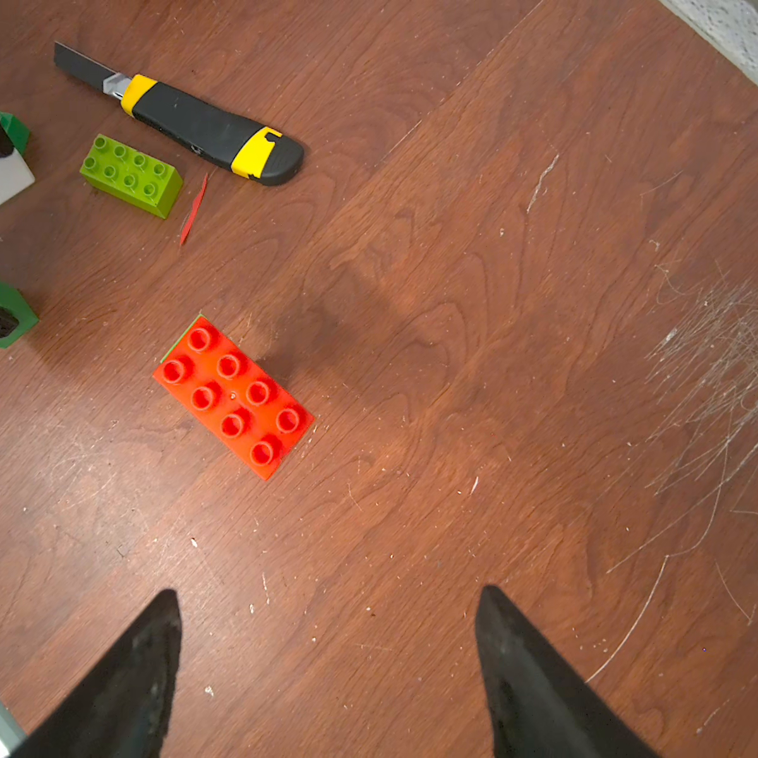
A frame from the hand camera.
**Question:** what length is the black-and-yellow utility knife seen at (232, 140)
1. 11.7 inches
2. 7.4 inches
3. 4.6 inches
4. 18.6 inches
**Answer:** 2

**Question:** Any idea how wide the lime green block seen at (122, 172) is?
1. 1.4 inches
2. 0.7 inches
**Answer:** 1

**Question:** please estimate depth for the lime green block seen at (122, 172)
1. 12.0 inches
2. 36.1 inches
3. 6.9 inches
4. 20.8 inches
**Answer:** 1

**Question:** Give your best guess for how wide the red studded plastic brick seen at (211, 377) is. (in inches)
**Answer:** 1.2 inches

